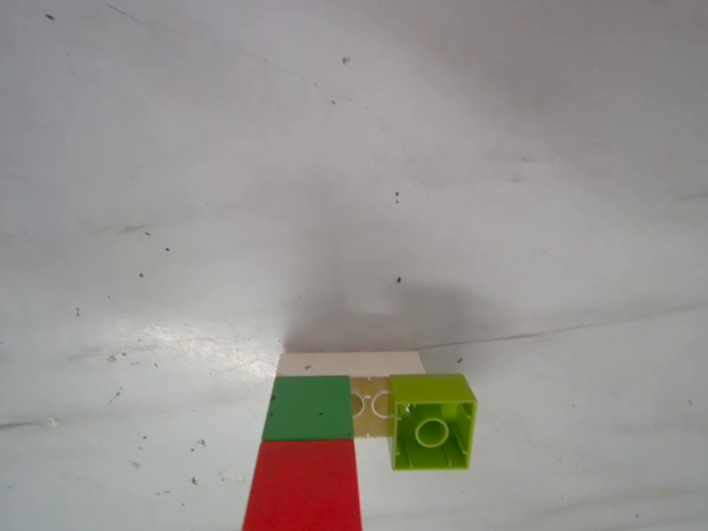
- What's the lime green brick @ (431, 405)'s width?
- 3.3 centimetres
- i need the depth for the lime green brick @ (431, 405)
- 16.8 centimetres
